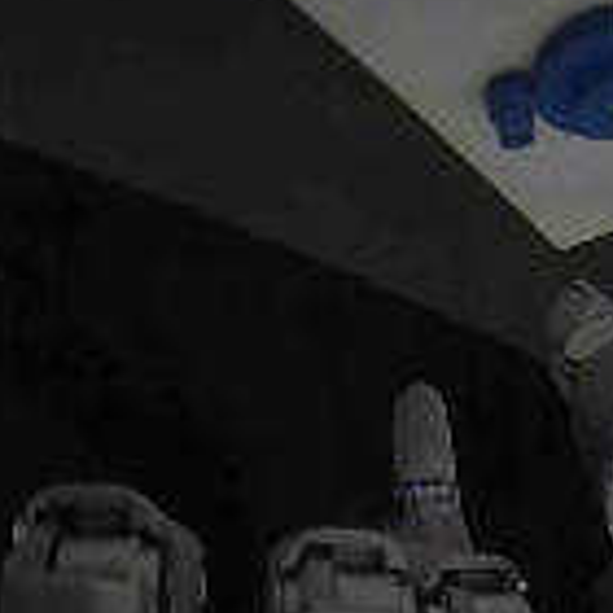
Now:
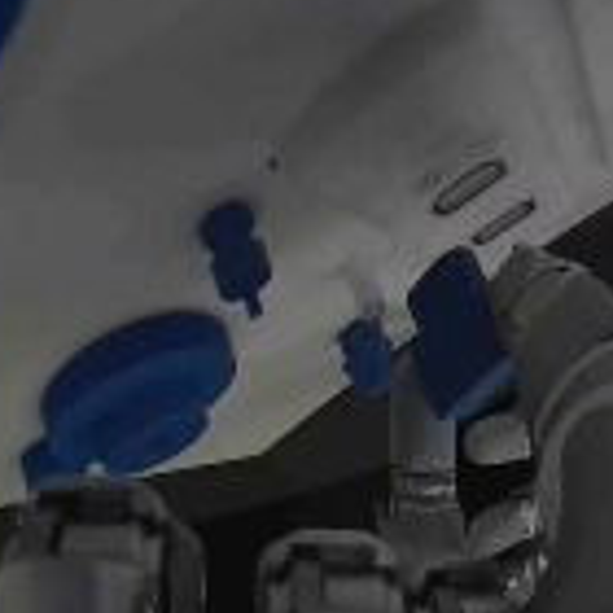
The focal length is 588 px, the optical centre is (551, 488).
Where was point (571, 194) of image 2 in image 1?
out of view
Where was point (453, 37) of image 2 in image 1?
out of view
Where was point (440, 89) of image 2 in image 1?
out of view
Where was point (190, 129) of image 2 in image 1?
out of view
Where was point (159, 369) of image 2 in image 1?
out of view
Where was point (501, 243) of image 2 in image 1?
out of view
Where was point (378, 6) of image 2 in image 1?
out of view
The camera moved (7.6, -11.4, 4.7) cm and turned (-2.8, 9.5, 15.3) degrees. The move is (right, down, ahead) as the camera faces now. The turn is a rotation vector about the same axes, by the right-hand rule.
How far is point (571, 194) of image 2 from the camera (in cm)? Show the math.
In image 1: out of view, so can't triangulate
Depth ≈ 22.3 cm
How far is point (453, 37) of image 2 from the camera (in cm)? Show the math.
In image 1: out of view, so can't triangulate
Depth ≈ 10.5 cm
